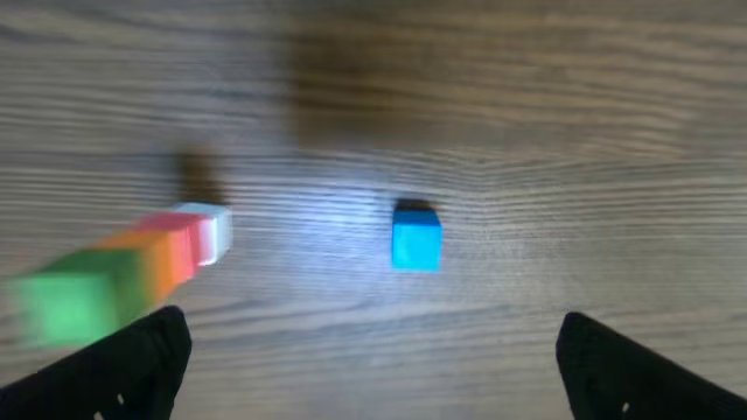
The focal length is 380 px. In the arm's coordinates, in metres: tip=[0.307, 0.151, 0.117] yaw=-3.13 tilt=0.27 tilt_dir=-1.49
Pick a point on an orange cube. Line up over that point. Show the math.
Orange cube: pixel (152, 243)
Where the gripper would land: (379, 214)
Offset right in the image: about -0.093 m
Offset up in the image: about 0.002 m
Image right, in the arm's axes = (cos(yaw), sin(yaw)) = (cos(-3.13), sin(-3.13)) = (-1.000, -0.012)
Image up, in the arm's axes = (-sin(yaw), cos(yaw)) = (0.012, -1.000)
Move = offset right * image right + offset up * image up = -0.093 * (-1.000, -0.012) + 0.002 * (0.012, -1.000) = (0.093, -0.001) m
Goal = tip + move = (0.307, 0.151) + (0.093, -0.001) = (0.400, 0.150) m
Distance to move = sqrt(0.093^2 + (-0.001)^2) = 0.093 m
Lined up before the move (within 0.02 m)? 0.093 >= 0.02, so no
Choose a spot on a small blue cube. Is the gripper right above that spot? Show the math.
Small blue cube: pixel (416, 226)
Where the gripper would land: (379, 214)
Offset right in the image: about 0.019 m
Offset up in the image: about 0.000 m
Image right, in the arm's axes = (cos(yaw), sin(yaw)) = (cos(-3.13), sin(-3.13)) = (-1.000, -0.012)
Image up, in the arm's axes = (-sin(yaw), cos(yaw)) = (0.012, -1.000)
Move = offset right * image right + offset up * image up = 0.019 * (-1.000, -0.012) + 0.000 * (0.012, -1.000) = (-0.019, 0.000) m
Goal = tip + move = (0.307, 0.151) + (-0.019, 0.000) = (0.288, 0.151) m
Distance to move = sqrt((-0.019)^2 + 0.000^2) = 0.019 m
Lined up (within 0.02 m)? 0.019 < 0.02, so yes
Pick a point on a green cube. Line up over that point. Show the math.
Green cube: pixel (84, 298)
Where the gripper would land: (379, 214)
Offset right in the image: about -0.097 m
Offset up in the image: about -0.007 m
Image right, in the arm's axes = (cos(yaw), sin(yaw)) = (cos(-3.13), sin(-3.13)) = (-1.000, -0.012)
Image up, in the arm's axes = (-sin(yaw), cos(yaw)) = (0.012, -1.000)
Move = offset right * image right + offset up * image up = -0.097 * (-1.000, -0.012) + (-0.007) * (0.012, -1.000) = (0.097, 0.008) m
Goal = tip + move = (0.307, 0.151) + (0.097, 0.008) = (0.404, 0.159) m
Distance to move = sqrt(0.097^2 + 0.008^2) = 0.097 m
Lined up before the move (within 0.02 m)? 0.097 >= 0.02, so no
